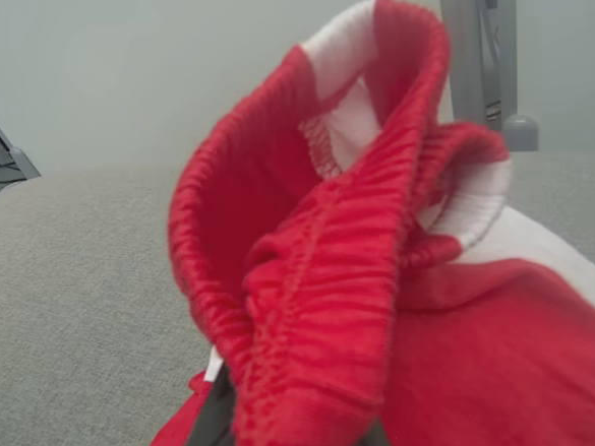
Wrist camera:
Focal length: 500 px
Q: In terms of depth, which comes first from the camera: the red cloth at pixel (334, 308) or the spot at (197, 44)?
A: The red cloth at pixel (334, 308).
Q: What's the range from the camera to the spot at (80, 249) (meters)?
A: Roughly 0.388 m.
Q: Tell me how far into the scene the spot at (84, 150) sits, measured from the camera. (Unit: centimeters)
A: Roughly 102.2 cm.
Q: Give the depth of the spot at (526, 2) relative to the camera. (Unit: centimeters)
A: Roughly 53.4 cm.
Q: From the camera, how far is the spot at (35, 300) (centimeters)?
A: Roughly 34.4 cm.
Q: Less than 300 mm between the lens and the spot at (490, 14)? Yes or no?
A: No.
